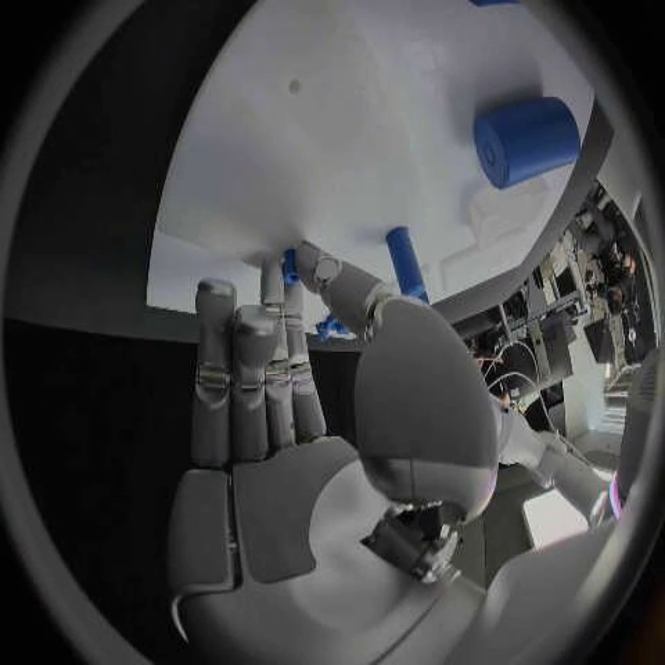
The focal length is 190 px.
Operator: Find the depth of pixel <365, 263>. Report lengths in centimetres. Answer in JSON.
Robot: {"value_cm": 15.9}
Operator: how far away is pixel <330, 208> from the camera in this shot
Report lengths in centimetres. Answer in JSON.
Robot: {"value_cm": 9.9}
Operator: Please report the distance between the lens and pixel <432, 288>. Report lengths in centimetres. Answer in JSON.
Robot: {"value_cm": 25.7}
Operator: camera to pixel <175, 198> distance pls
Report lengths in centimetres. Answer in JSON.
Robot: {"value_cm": 6.3}
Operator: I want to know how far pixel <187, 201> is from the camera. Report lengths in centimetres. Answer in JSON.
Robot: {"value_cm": 6.7}
